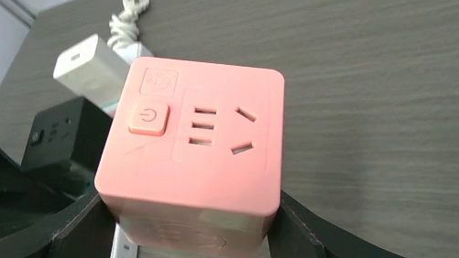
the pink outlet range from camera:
0.109m
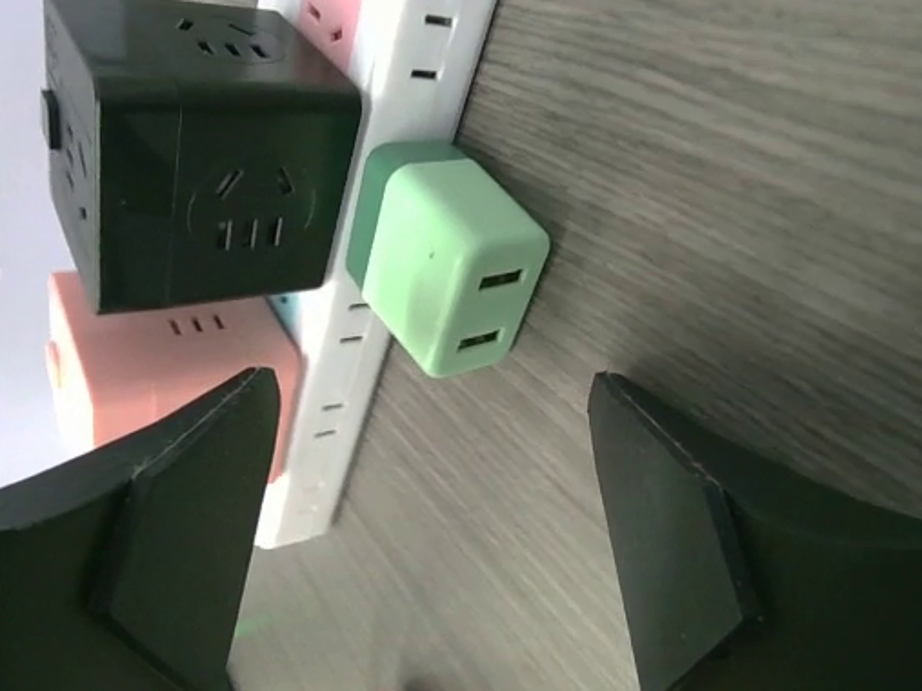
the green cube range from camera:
0.151m
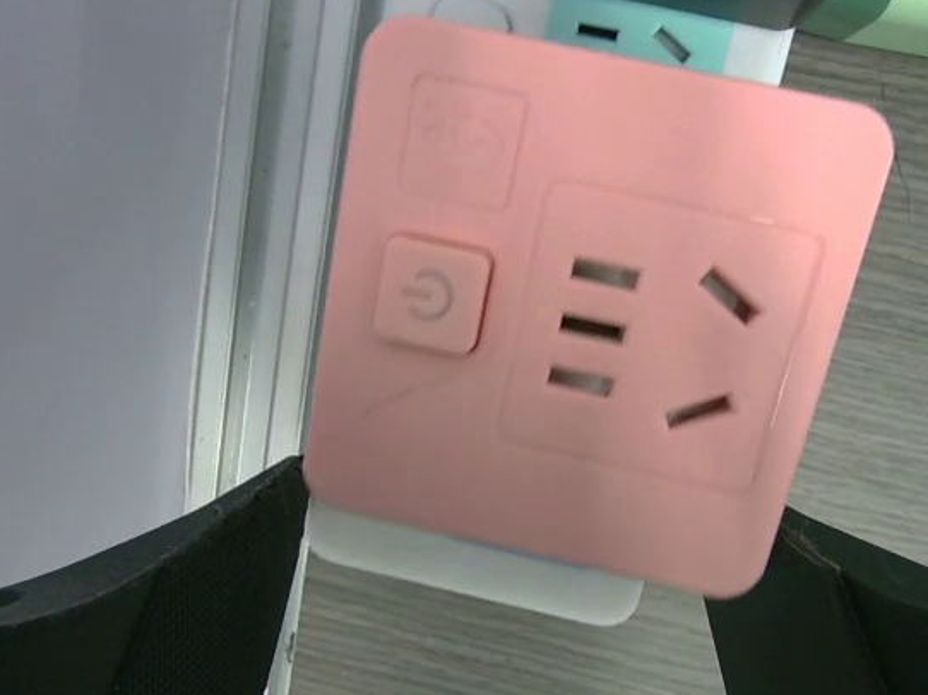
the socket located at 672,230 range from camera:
0.072m
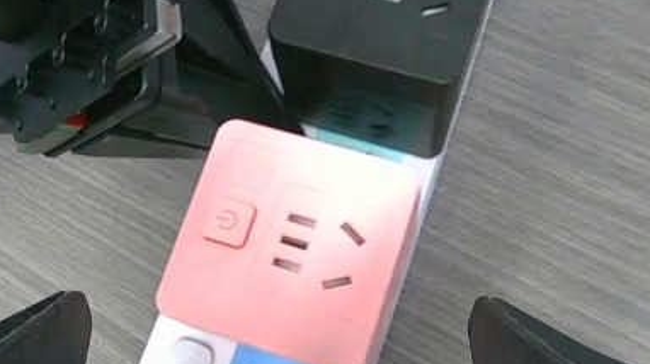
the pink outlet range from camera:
0.177m
